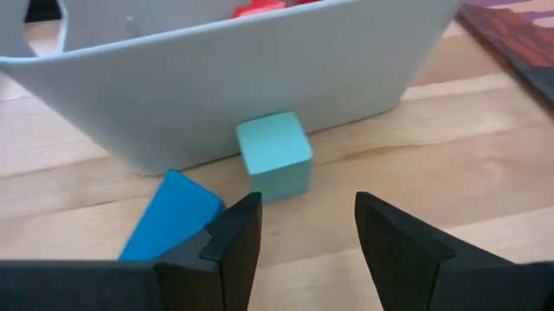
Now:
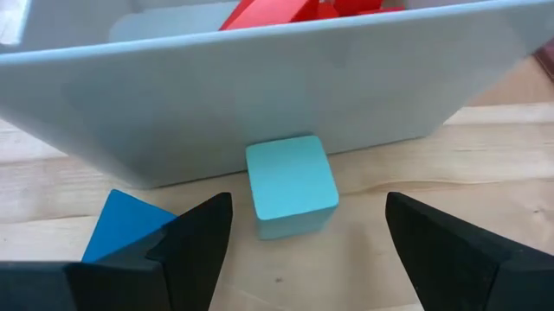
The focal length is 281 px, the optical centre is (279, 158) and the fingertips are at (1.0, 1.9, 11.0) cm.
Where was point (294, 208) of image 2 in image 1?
[277, 164]
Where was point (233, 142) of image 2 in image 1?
[225, 121]
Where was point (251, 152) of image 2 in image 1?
[240, 129]
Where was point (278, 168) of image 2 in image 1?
[263, 138]
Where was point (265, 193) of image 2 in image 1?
[254, 156]
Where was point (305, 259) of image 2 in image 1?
[294, 215]
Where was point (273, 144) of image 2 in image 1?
[257, 121]
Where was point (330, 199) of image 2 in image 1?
[304, 153]
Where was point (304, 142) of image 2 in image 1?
[282, 118]
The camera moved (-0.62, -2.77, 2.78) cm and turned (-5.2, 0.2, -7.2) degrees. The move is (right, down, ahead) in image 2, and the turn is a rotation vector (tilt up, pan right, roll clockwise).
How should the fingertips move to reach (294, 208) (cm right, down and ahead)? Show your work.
In image 1: (277, 164)
Lens distortion: small
Without the rotation = (277, 164) rotated by (5.2, -0.2, 7.2) degrees = (277, 138)
Shift in y = 138 - 208 = -70 px
Pixels from centre = 138 - 158 = -20 px
Depth = (focal length * move down - pixels from centre * move ahead) / shift = (281 * (-2.77) - (-20) * 2.78) / (-70) = (-778.37 - (-55.6)) / (-70) = -722.77 / (-70) = 10.3 cm
Right of the camera = (x - centre x) * depth / focal length = (294 - 279) * 10.3 / 281 = 0.5 cm
Down from the camera = (y - centre y) * depth / focal length = (208 - 158) * 10.3 / 281 = 1.8 cm
From the fingertips = (right, down, depth) - fingertips = (0.5, 1.8, 10.3) - (1.0, 1.9, 11.0) = (-0.5, -0.1, -0.7) cm
Between the fingers? yes
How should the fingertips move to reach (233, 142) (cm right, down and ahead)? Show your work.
In image 1: (225, 121)
Lens distortion: small
Without the rotation = (225, 121) rotated by (5.2, -0.2, 7.2) degrees = (230, 88)
Shift in y = 88 - 142 = -54 px
Pixels from centre = 88 - 158 = -70 px
Depth = (focal length * move down - pixels from centre * move ahead) / shift = (281 * (-2.77) - (-70) * 2.78) / (-54) = (-778.37 - (-194.6)) / (-54) = -583.77 / (-54) = 10.8 cm
Right of the camera = (x - centre x) * depth / focal length = (233 - 279) * 10.8 / 281 = -1.8 cm
Down from the camera = (y - centre y) * depth / focal length = (142 - 158) * 10.8 / 281 = -0.6 cm
From the fingertips = (right, down, depth) - fingertips = (-1.8, -0.6, 10.8) - (1.0, 1.9, 11.0) = (-2.8, -2.5, -0.2) cm
Between the fingers? no
